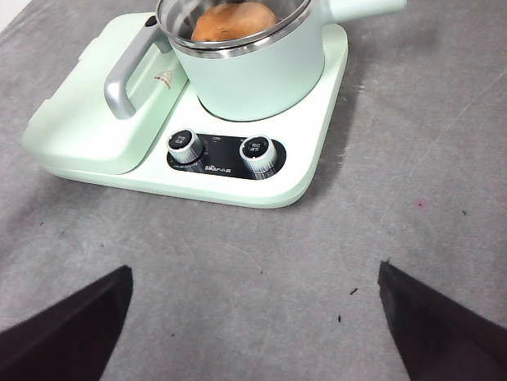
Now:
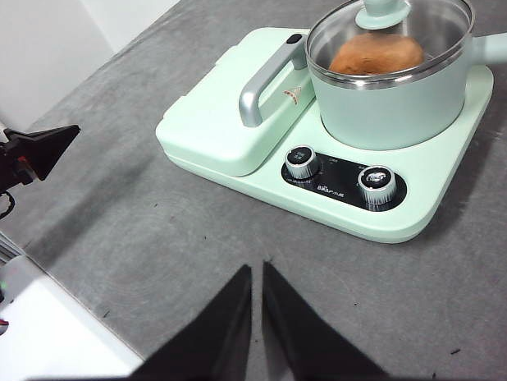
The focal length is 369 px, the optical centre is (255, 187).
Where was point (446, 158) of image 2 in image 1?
[316, 116]
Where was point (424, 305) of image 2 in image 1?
[321, 256]
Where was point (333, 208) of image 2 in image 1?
[224, 185]
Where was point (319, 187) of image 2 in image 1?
[206, 167]
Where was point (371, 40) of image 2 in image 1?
[226, 10]
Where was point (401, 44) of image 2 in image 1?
[254, 10]
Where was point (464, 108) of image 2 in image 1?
[326, 67]
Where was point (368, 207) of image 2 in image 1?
[255, 177]
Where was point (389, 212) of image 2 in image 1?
[274, 177]
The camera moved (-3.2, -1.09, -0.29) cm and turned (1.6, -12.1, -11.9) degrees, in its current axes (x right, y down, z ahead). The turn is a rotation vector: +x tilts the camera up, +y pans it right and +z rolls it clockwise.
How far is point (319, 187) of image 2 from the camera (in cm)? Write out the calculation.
In image 1: (206, 167)
Lens distortion: small
Corrected for the turn = (206, 167) rotated by (-1.6, 12.1, 11.9) degrees = (288, 176)
Shift in x = 288 - 319 = -31 px
Pixels from centre = 288 - 255 = 33 px
Depth = (focal length * move right - pixels from centre * move ahead) / shift = (369 * (-3.2) - 33 * (-0.29)) / (-31) = (-1180.8 - (-9.57)) / (-31) = -1171.23 / (-31) = 37.8 cm
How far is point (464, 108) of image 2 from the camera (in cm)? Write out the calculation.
In image 1: (326, 67)
Lens distortion: small
Corrected for the turn = (326, 67) rotated by (-1.6, 12.1, 11.9) degrees = (435, 97)
Shift in x = 435 - 464 = -29 px
Pixels from centre = 435 - 255 = 180 px
Depth = (focal length * move right - pixels from centre * move ahead) / shift = (369 * (-3.2) - 180 * (-0.29)) / (-29) = (-1180.8 - (-52.2)) / (-29) = -1128.6 / (-29) = 38.9 cm
